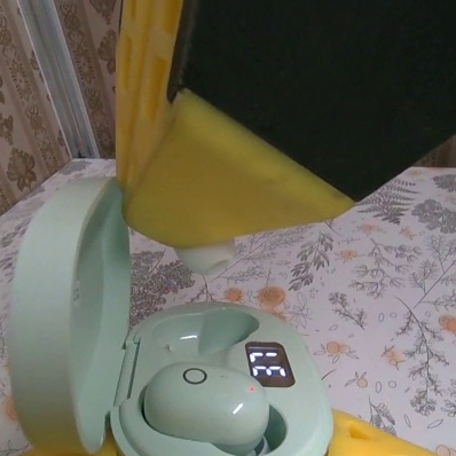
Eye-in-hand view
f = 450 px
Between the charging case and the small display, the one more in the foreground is the charging case.
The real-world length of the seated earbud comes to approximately 2.2 cm.
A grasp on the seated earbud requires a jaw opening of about 1.3 cm.
